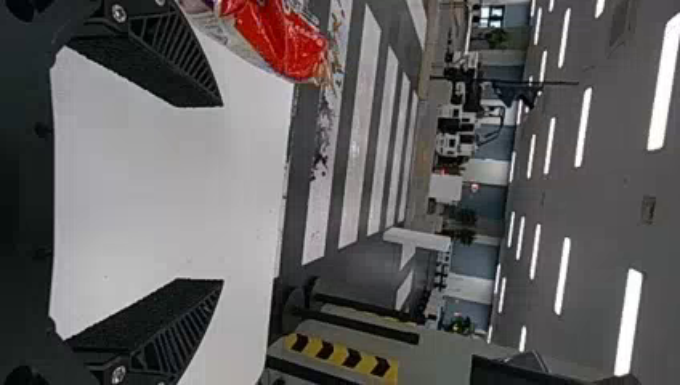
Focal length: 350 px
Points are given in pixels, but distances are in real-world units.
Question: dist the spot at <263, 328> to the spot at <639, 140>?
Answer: 4504 mm

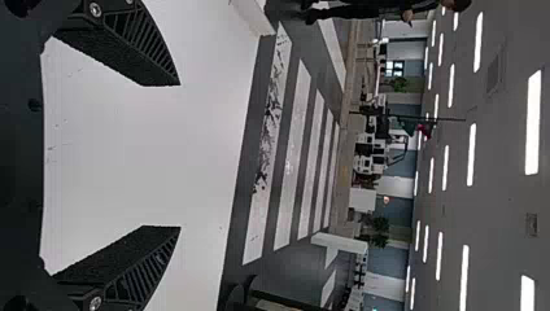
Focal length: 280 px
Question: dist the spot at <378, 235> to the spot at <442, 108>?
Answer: 6683 mm

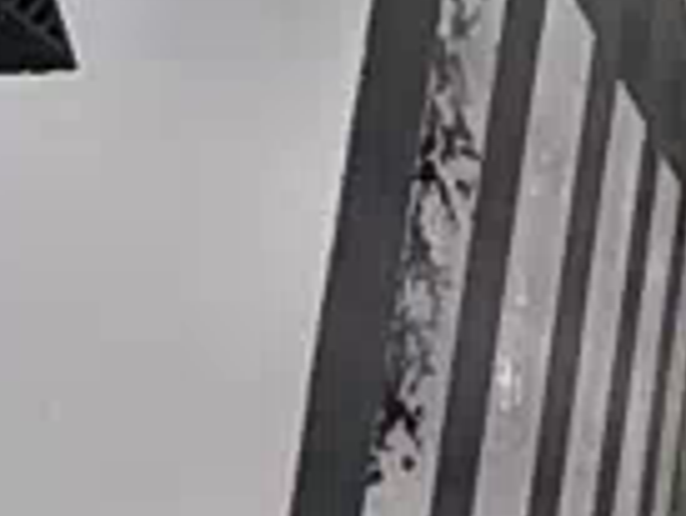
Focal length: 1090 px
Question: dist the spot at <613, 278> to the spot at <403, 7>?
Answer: 2250 mm

